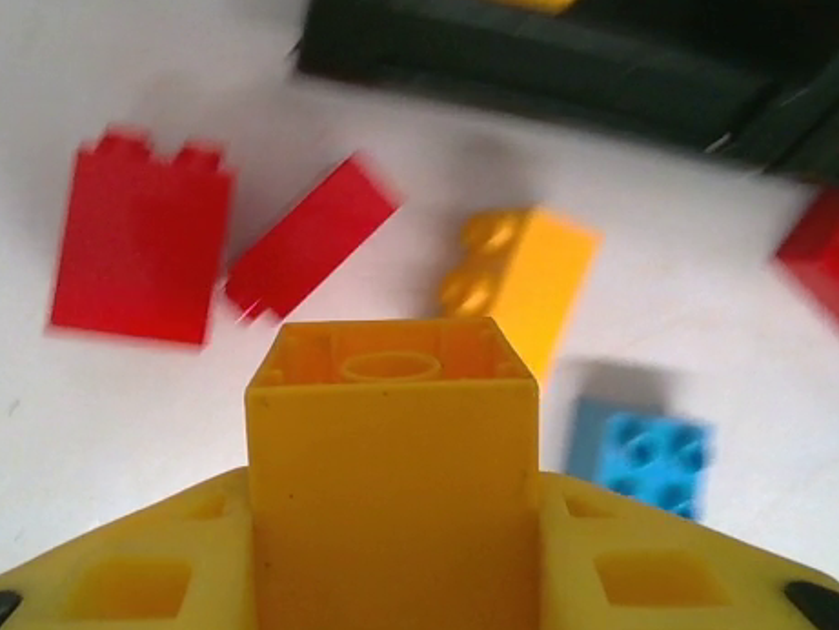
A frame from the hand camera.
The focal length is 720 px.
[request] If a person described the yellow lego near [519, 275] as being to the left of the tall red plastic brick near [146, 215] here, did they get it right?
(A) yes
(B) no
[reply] (B)
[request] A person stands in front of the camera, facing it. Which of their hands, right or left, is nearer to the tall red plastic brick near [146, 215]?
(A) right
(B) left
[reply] (A)
